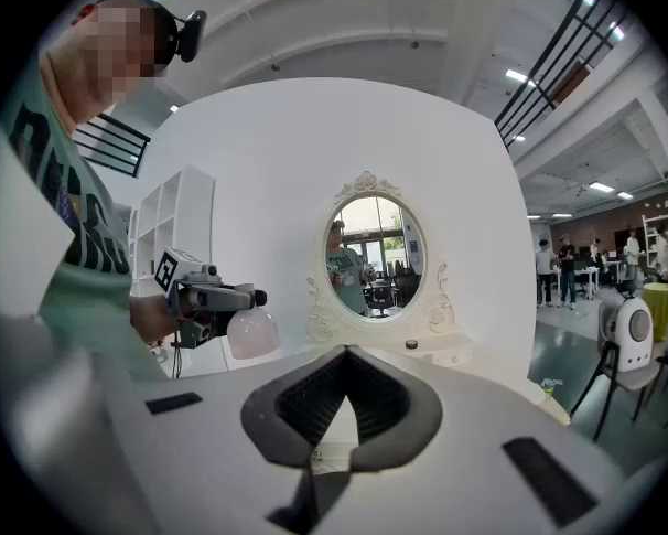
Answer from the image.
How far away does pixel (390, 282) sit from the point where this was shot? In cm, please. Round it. 72
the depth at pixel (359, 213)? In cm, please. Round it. 77
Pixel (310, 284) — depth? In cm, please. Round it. 77
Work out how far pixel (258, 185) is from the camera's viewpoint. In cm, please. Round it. 86
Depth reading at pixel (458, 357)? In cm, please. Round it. 50
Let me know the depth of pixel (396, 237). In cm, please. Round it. 72
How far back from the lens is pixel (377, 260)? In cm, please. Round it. 74
